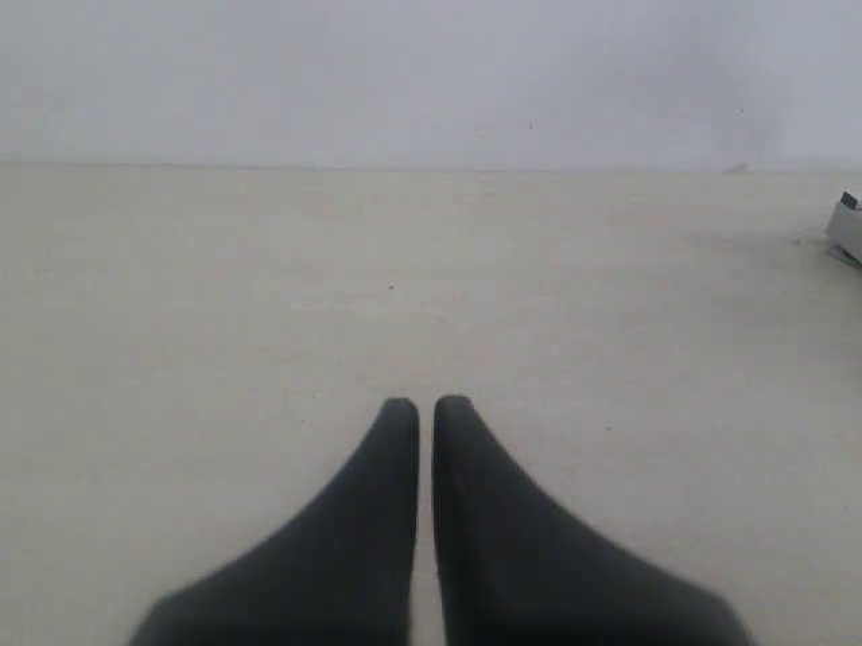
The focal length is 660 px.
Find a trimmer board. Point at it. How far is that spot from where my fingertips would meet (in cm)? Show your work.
Where the fingertips would meet: pixel (437, 469), depth ≈ 12.0 cm
Trimmer board: pixel (850, 229), depth ≈ 55.6 cm
Ahead = object depth − fingertip depth = 55.6 − 12.0 = 43.6 cm
Right of the fingertips ≈ 34.9 cm
Down from the fingertips ≈ -8.5 cm
Total distance = √(ahead² + right² + down²) = √(43.6² + 34.9² + (-8.5)²) = 56.5 cm
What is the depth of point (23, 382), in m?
0.40
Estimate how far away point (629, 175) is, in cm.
71.3
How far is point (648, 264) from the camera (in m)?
0.55
